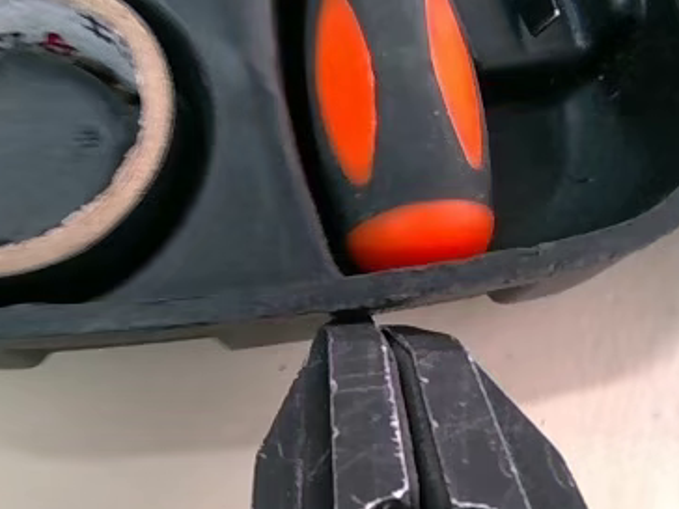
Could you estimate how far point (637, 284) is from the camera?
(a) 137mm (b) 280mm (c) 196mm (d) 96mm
a
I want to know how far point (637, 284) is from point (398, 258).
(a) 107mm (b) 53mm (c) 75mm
b
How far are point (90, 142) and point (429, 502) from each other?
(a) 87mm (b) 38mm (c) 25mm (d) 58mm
a
